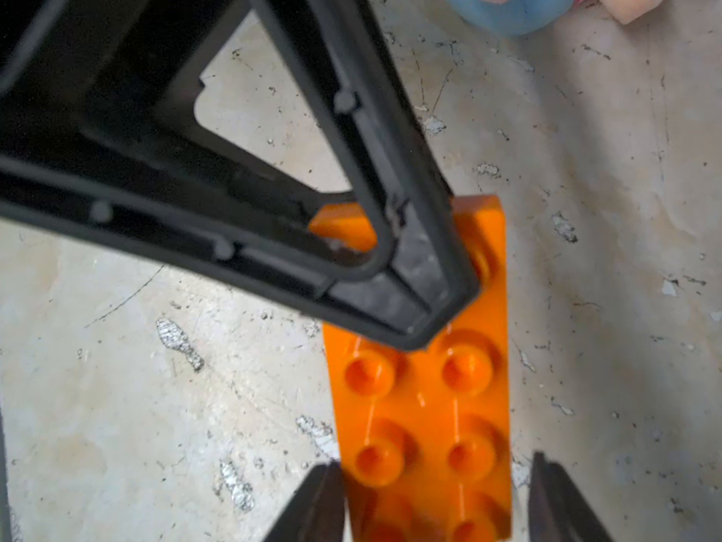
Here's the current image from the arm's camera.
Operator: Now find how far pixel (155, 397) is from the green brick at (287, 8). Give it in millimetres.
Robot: No green brick in view, so I can't say.
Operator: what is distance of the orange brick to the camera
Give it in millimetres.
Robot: 80 millimeters
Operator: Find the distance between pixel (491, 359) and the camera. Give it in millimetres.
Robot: 73 millimeters
